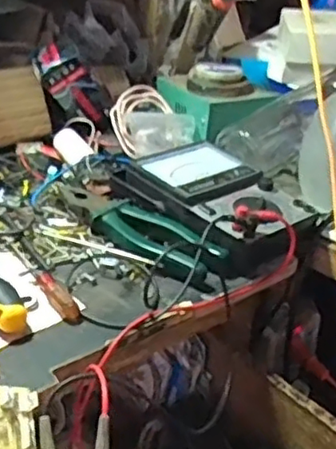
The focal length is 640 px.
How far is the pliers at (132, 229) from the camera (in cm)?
62.5
